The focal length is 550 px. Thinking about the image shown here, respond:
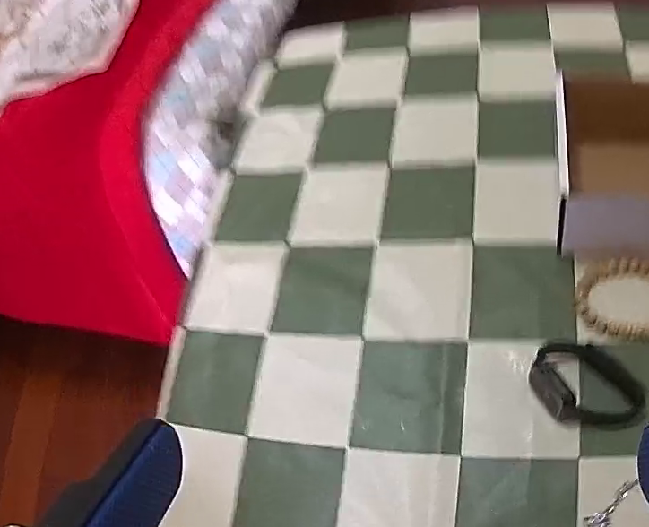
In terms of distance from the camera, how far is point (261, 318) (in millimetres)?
433

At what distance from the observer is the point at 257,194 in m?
0.502

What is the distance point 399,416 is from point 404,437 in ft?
0.052

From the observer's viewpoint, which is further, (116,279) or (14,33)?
(14,33)

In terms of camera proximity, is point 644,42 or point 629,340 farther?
point 644,42

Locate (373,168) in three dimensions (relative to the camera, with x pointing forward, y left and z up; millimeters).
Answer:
(478, -42, 83)

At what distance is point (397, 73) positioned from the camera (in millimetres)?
536

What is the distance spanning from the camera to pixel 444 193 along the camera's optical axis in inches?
17.41

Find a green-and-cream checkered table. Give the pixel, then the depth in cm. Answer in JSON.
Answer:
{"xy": [370, 227], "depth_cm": 44.6}

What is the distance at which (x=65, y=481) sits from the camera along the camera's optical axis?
36.65 inches

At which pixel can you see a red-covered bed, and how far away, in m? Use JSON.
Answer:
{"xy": [47, 119], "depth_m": 0.597}

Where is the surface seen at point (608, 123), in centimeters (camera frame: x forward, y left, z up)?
(40.1, -23.2, 11.8)

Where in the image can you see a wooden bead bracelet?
(632, 300)

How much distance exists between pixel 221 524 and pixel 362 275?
0.216 metres

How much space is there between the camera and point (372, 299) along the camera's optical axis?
41.1 cm

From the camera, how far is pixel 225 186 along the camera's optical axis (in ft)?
1.707

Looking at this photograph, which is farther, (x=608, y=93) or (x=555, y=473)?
(x=608, y=93)

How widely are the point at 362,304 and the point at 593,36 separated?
37.5 cm

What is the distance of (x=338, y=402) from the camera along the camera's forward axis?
1.240ft

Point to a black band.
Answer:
(585, 394)

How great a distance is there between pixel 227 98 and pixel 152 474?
1.919 ft
